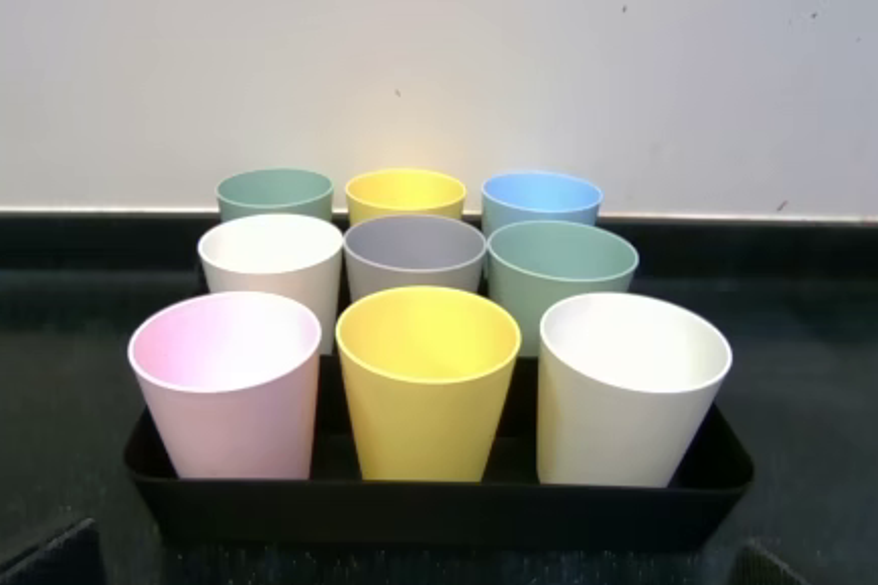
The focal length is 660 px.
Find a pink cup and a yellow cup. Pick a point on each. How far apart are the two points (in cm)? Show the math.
Pink cup: at (221, 347), depth ≈ 29.3 cm
Yellow cup: at (427, 341), depth ≈ 30.5 cm
Gap across the image ≈ 9.3 cm
Depth gap = 30.5 - 29.3 = 1.2 cm
Distance = √(gap across the image² + depth gap²) = √(9.3² + 1.2²) = 9.4 cm
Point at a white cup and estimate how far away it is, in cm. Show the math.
Location: (634, 357)
Opposite edges: (635, 296), (635, 484)
Span in the image = 484 - 296 = 188 px
Actual span ≈ 8.3 cm
Distance from the camera = focal length · actual span / span in the image = 660 · 8.3 / 188 = 29.1 cm
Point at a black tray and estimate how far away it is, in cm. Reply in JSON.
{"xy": [328, 509], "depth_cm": 27.2}
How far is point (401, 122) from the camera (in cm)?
44.8
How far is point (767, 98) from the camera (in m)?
0.437
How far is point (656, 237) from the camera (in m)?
0.481
